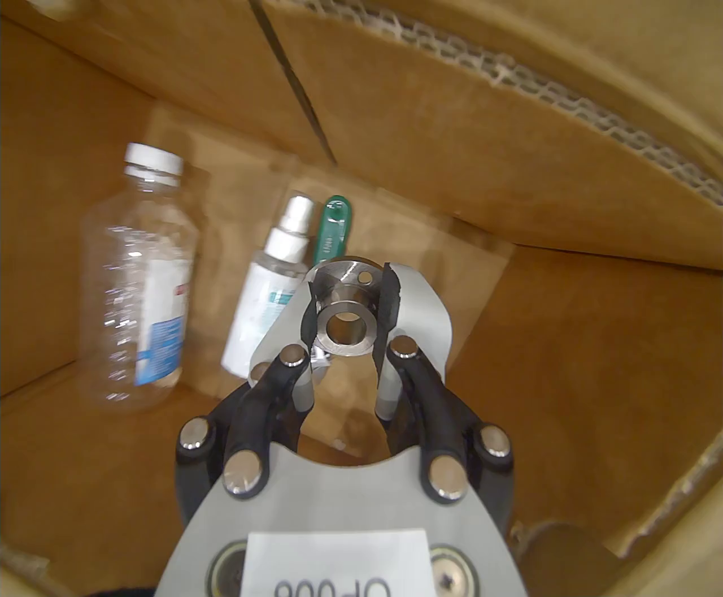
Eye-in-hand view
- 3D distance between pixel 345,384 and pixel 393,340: 0.156 m
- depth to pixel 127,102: 0.150 m
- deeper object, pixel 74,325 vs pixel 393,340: Pixel 74,325
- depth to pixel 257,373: 0.084 m
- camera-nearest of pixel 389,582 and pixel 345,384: Pixel 389,582
